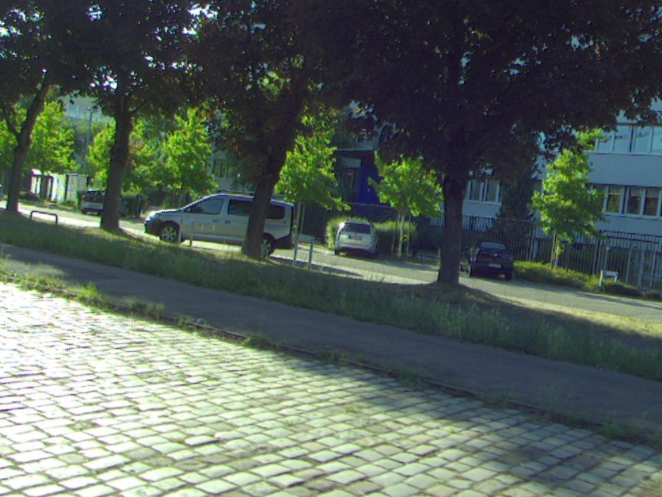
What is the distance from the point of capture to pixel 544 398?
22.3ft

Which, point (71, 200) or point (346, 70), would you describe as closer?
point (346, 70)

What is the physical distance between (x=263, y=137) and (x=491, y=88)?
6728mm

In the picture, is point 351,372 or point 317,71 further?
point 317,71

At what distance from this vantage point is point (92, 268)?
14.2m

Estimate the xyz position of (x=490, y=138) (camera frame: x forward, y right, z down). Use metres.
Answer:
(13.77, 2.87, -1.90)

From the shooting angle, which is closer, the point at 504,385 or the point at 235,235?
the point at 504,385

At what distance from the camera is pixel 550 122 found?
16.4m

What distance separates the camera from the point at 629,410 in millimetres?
6685

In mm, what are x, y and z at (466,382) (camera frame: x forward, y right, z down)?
(7286, 1286, 1217)

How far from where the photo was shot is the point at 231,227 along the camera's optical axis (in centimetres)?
2543

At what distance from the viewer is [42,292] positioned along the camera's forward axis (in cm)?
1094

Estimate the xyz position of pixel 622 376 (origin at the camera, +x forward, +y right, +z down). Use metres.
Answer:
(8.49, 3.27, 1.38)

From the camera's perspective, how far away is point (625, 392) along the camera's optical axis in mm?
7535

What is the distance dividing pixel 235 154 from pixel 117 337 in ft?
40.7

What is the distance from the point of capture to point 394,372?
747 cm

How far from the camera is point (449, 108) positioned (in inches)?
611

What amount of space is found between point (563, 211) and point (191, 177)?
2488cm

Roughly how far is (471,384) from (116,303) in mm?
5067

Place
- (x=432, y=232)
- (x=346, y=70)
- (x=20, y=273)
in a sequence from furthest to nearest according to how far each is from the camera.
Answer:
(x=432, y=232) > (x=346, y=70) > (x=20, y=273)

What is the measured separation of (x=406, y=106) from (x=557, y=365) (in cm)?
693

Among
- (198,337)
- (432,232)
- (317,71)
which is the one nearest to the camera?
(198,337)

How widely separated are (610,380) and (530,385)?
1314mm
